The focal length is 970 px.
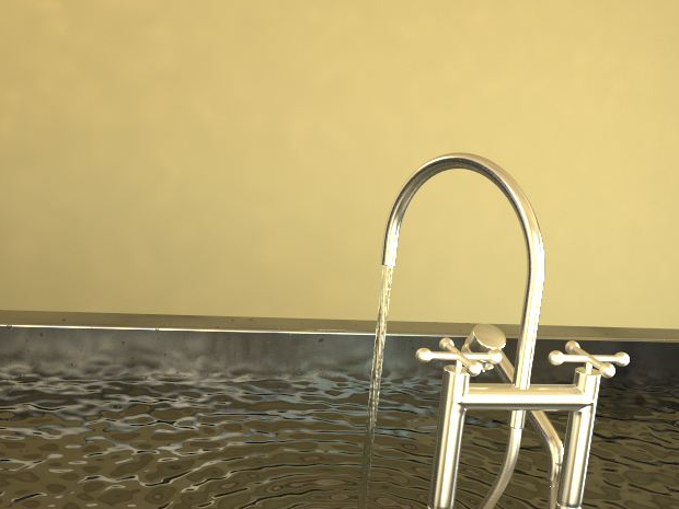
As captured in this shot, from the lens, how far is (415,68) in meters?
4.43

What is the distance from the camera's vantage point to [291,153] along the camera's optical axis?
14.3ft

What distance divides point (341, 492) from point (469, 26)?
3.30m

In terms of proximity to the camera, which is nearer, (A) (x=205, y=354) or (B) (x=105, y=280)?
(A) (x=205, y=354)

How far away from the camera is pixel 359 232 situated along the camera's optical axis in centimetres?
453

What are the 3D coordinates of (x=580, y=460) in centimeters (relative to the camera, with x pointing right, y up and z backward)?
(28, -24, -114)

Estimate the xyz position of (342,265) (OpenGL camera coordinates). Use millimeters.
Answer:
(13, -51, -4543)

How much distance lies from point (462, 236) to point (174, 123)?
1.46 meters

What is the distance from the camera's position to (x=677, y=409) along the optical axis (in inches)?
82.5

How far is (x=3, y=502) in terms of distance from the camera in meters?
1.40

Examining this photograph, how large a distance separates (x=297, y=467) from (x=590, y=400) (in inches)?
25.0

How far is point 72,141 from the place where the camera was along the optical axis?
4.13m

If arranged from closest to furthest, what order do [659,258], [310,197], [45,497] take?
[45,497], [310,197], [659,258]

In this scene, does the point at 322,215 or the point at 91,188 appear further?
the point at 322,215

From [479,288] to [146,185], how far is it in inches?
65.7

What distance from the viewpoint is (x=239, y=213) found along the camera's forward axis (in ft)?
14.3

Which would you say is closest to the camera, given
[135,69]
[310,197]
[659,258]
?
[135,69]

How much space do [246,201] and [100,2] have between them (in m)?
1.05

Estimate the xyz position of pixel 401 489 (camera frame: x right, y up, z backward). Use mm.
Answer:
(99, -377, -1563)

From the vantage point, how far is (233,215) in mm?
4369

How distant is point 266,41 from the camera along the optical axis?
424cm

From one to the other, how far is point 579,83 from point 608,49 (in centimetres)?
21

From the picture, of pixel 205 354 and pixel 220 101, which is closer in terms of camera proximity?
pixel 205 354
